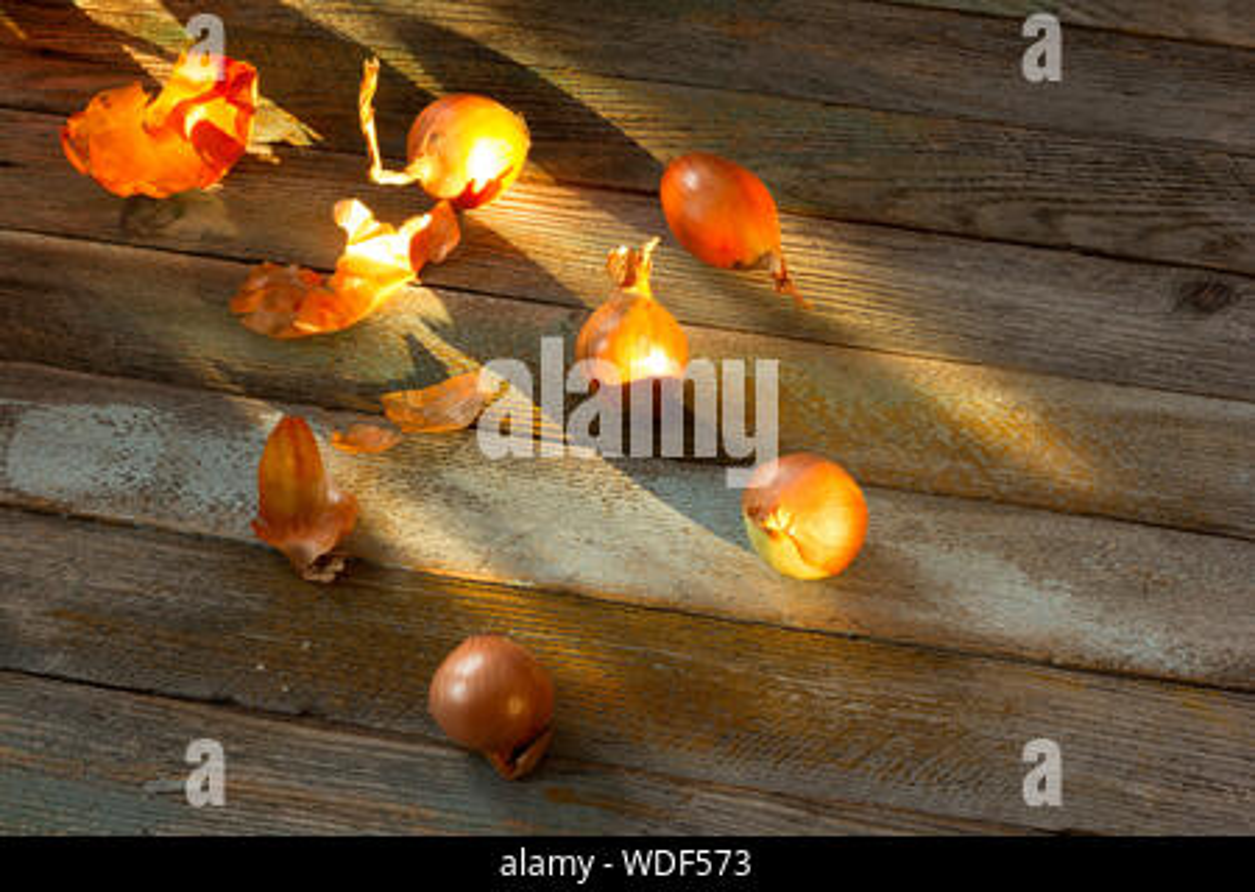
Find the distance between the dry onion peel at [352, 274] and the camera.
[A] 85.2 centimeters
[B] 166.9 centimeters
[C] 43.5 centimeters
[A]
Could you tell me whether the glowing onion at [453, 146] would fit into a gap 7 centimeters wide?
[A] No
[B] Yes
[B]
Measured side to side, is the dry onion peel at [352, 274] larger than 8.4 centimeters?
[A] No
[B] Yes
[A]
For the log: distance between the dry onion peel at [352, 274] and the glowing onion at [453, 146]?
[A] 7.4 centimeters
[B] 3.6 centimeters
[A]
